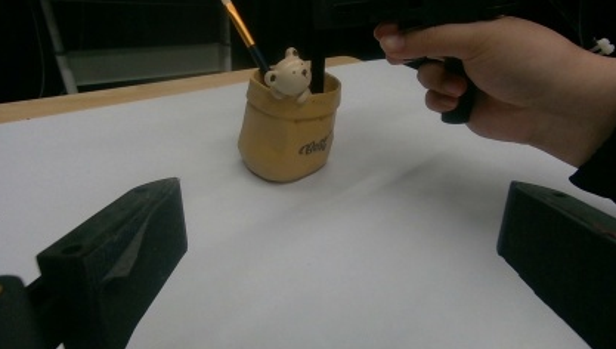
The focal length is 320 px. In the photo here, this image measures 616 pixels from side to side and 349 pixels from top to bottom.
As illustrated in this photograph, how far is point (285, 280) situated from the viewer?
0.639ft

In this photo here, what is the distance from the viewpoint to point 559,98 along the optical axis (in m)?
0.206

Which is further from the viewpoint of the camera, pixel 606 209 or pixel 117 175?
pixel 606 209

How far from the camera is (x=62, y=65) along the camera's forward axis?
4.331 feet

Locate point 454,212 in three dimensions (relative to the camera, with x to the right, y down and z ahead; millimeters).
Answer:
(124, 32, 271)

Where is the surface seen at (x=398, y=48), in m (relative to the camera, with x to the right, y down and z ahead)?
(0.063, -0.088, 0.224)

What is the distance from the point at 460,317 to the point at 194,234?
17.5cm

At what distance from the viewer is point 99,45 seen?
1434 millimetres

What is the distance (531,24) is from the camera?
20.0 cm

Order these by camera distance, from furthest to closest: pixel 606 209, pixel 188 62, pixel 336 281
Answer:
1. pixel 188 62
2. pixel 606 209
3. pixel 336 281

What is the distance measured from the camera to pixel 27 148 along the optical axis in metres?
0.270

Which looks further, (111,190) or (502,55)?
(111,190)

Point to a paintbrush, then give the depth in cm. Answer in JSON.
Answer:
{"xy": [243, 31], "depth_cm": 25.5}

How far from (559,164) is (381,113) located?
21.4 centimetres

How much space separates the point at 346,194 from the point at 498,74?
14.0cm

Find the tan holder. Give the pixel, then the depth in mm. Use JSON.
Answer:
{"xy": [287, 133], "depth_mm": 247}

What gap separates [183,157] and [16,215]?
12.0 centimetres

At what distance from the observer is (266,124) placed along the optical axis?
0.813ft

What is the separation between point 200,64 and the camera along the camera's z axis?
1743 millimetres
